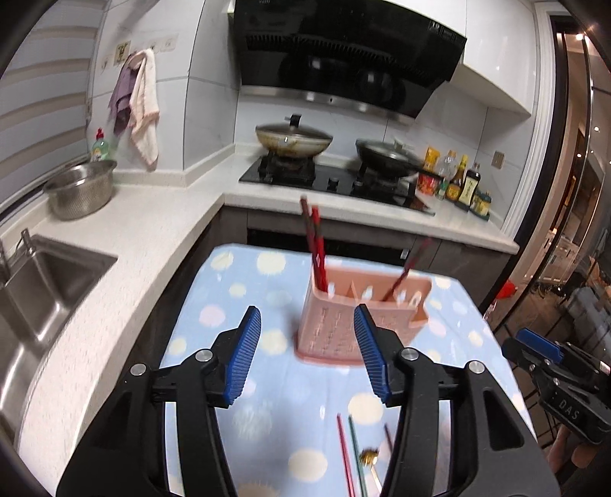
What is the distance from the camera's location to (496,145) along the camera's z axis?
0.93 meters

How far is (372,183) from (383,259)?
0.34m

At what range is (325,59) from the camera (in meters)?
0.77

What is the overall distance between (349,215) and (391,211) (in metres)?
0.17

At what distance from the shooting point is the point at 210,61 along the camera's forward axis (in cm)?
56.4

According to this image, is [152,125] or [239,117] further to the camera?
[239,117]

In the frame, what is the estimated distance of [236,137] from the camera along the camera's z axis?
44.03 inches

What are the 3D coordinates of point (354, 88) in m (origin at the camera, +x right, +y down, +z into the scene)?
(0.227, -0.740, 0.892)

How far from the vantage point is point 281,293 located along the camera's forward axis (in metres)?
0.44

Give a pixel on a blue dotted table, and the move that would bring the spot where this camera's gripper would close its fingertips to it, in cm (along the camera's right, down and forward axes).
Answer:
[244,291], offset (-11.6, 4.7, 30.3)

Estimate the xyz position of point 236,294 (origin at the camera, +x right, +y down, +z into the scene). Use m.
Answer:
(-0.131, 0.087, 0.422)

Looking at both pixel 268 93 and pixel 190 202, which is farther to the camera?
pixel 268 93

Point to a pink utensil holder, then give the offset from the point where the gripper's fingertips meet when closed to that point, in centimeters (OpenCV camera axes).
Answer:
[334,325], offset (3.6, 6.2, 15.3)

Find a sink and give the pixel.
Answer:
(34, 291)

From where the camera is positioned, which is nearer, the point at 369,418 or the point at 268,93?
the point at 369,418

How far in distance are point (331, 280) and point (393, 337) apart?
8.99 inches

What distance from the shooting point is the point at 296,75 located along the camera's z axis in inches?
33.62

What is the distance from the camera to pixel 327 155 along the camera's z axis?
117.6 centimetres

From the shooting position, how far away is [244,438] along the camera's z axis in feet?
0.70

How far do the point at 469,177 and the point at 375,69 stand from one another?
2.294 ft
